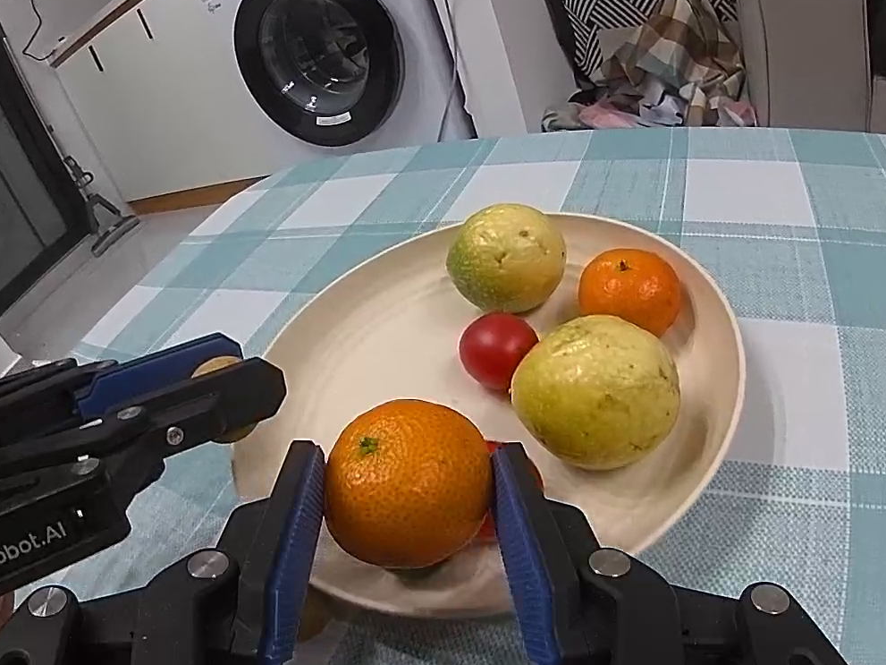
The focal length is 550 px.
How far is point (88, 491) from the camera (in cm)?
9.7
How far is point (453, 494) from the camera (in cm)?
11.1
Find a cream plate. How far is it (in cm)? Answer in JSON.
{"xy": [380, 334], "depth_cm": 26.6}
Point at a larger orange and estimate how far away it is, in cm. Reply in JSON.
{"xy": [406, 484], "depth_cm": 11.0}
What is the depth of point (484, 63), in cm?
109.9
